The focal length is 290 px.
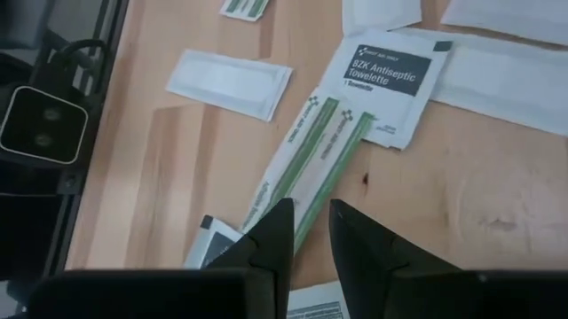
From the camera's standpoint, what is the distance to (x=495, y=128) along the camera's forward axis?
11.5 cm

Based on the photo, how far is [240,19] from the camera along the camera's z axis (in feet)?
0.592

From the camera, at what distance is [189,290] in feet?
0.115

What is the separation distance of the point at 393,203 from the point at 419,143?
0.028 metres

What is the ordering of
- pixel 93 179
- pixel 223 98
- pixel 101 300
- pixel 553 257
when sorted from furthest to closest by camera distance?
pixel 93 179 > pixel 223 98 > pixel 553 257 > pixel 101 300

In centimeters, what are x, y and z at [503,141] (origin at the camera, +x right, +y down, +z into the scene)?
(8.6, -0.7, 11.3)

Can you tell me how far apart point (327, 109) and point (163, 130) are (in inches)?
4.22

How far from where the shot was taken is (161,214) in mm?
169

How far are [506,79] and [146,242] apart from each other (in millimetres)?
198

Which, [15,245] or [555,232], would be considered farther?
[15,245]

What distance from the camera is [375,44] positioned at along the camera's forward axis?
14.1cm

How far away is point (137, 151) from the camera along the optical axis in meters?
0.189

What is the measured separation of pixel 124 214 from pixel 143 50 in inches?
4.69

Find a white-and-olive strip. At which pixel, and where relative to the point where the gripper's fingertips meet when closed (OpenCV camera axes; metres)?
[312,145], offset (0.002, -0.025, 0.034)

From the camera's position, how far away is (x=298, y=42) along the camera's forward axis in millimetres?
160

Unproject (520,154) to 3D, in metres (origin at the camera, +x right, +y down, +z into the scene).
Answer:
(0.090, -0.002, 0.110)

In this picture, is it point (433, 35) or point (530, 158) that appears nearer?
point (530, 158)

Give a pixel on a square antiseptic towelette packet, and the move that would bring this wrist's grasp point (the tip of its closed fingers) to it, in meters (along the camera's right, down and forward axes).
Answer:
(386,75), offset (0.036, -0.058, 0.027)

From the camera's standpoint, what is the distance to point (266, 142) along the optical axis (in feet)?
0.503
